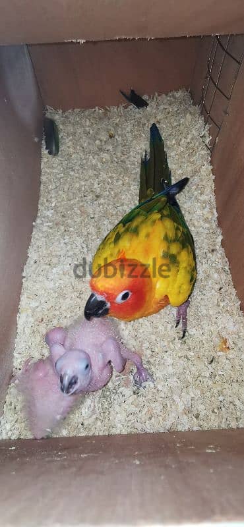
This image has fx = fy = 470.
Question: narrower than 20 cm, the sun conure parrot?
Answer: yes

